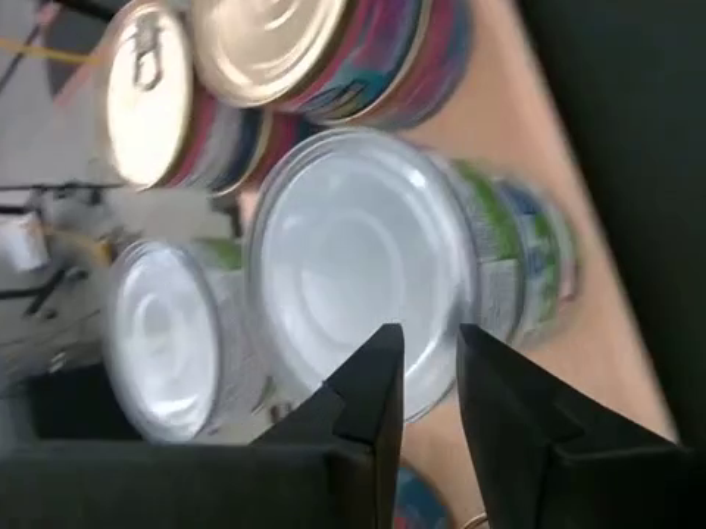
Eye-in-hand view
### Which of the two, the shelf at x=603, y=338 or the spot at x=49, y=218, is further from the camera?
the spot at x=49, y=218

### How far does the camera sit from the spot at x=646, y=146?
0.6 feet

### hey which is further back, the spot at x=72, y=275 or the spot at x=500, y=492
the spot at x=72, y=275

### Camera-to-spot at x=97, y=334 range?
8.1 feet

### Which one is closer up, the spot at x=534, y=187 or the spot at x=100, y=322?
the spot at x=534, y=187

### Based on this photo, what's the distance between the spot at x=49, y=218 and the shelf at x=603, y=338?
10.4 feet

